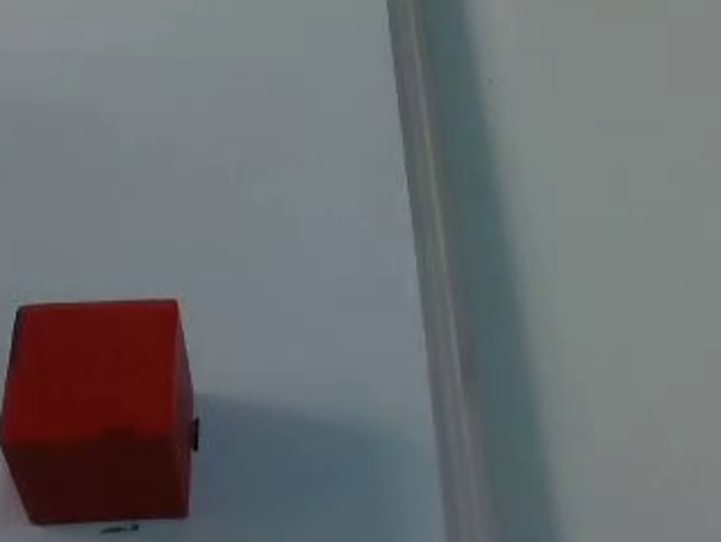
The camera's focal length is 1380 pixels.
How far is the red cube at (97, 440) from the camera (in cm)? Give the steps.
Actual size ≈ 6.7 cm
Opposite edges: (93, 304), (100, 522)
Size in the image = √((100 - 93)² + (522 - 304)²) = 218 px
Distance from the camera = focal length × actual size / size in the image = 1380 × 6.7 / 218 = 42.4 cm
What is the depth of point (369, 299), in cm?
48.0
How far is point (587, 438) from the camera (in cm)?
44.5
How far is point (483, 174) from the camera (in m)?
0.524
